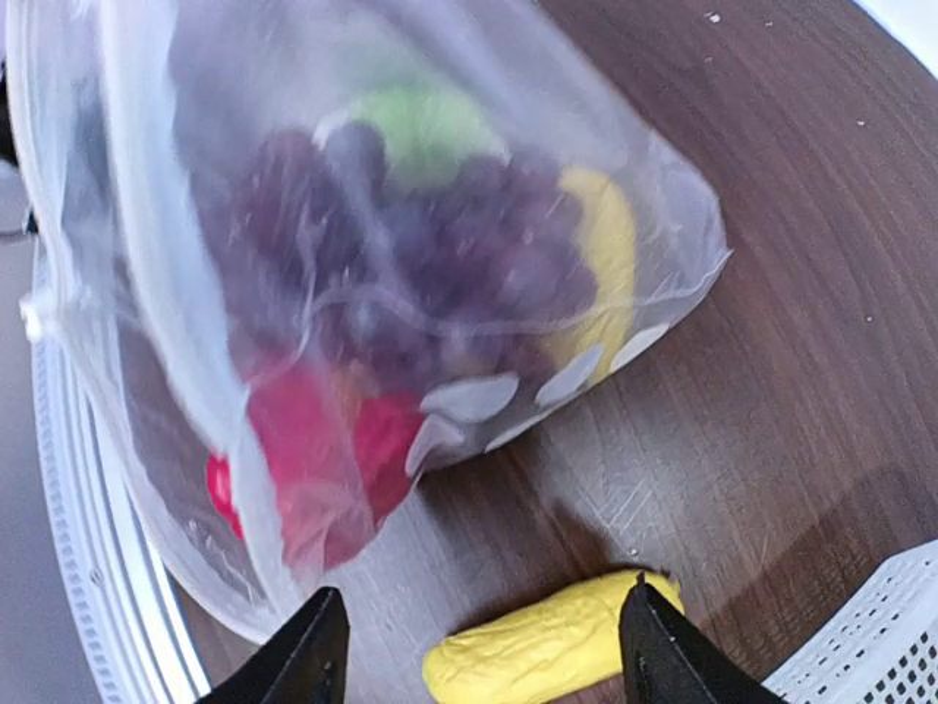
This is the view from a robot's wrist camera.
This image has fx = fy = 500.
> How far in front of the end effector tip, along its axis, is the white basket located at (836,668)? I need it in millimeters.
11 millimetres.
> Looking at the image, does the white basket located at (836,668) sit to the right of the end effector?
Yes.
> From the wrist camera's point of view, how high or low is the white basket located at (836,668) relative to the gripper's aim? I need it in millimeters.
89 millimetres down.
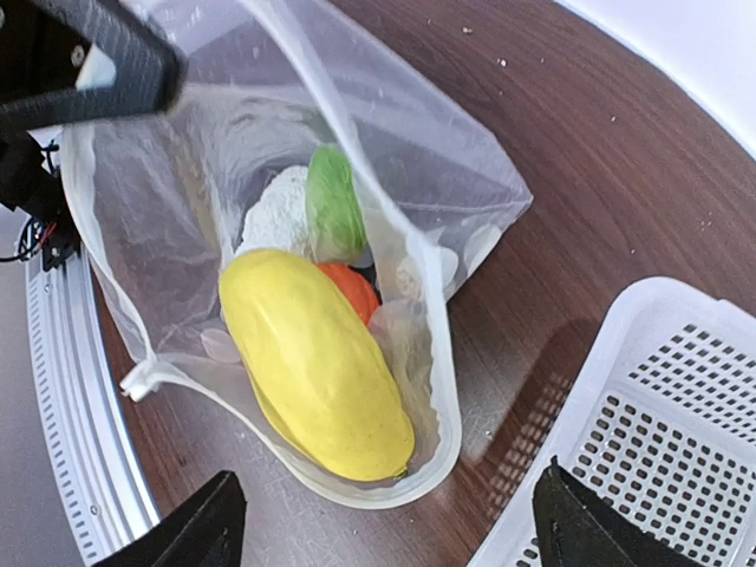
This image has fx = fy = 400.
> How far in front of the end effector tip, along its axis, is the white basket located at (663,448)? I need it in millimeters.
96 millimetres.
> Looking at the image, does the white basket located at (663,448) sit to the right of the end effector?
Yes.
